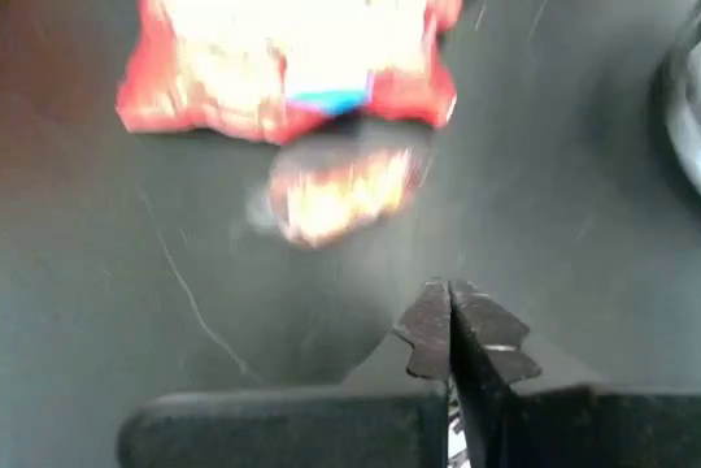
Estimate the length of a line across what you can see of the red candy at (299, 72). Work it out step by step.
True size ~ 13.1 cm
Edges: (127, 72), (447, 72)
Size in pixels = 447 - 127 = 320 px
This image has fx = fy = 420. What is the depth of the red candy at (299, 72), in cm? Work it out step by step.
Depth = focal length * true size / size in pixels = 420 * 13.1 / 320 = 17.2 cm
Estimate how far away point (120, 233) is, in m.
0.153
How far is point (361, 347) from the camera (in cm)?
16.2
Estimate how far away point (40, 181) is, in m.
0.151
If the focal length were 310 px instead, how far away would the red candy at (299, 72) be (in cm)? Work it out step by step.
Depth = focal length * true size / size in pixels = 310 * 13.1 / 320 = 12.7 cm
